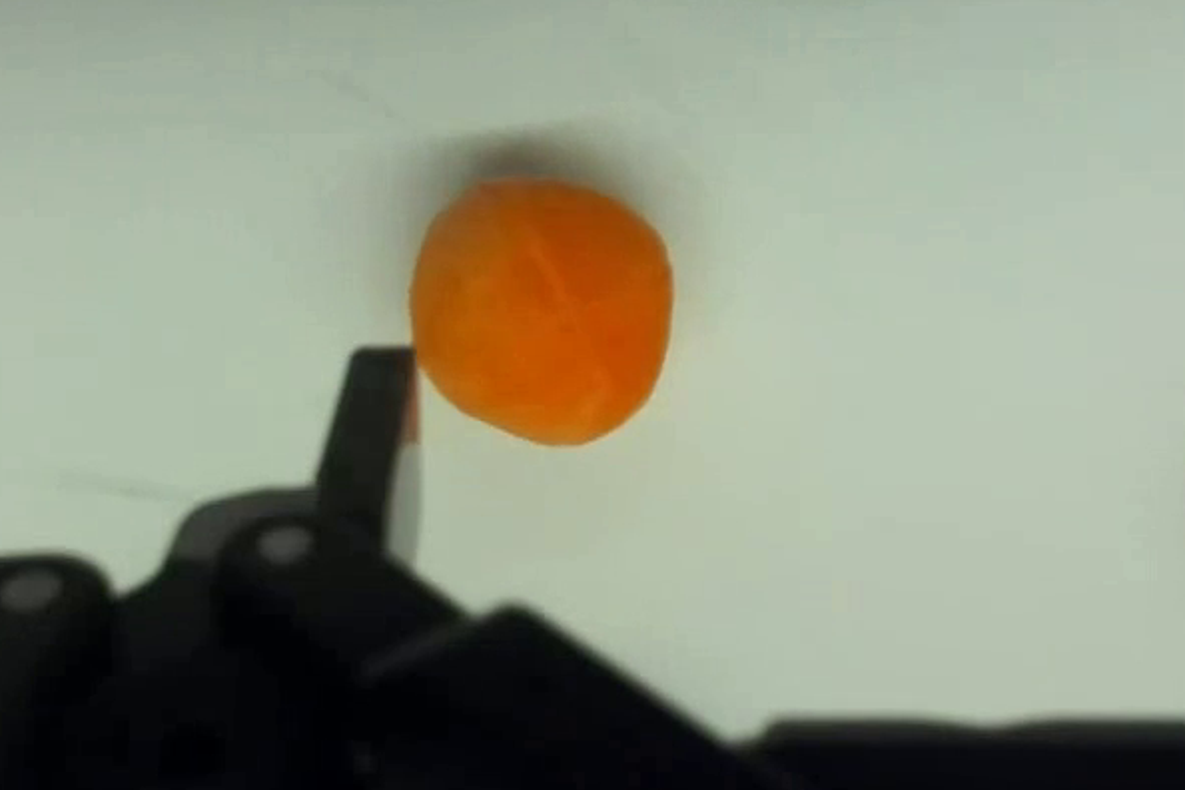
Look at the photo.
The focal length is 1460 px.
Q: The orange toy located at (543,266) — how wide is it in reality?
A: Close to 55 millimetres.
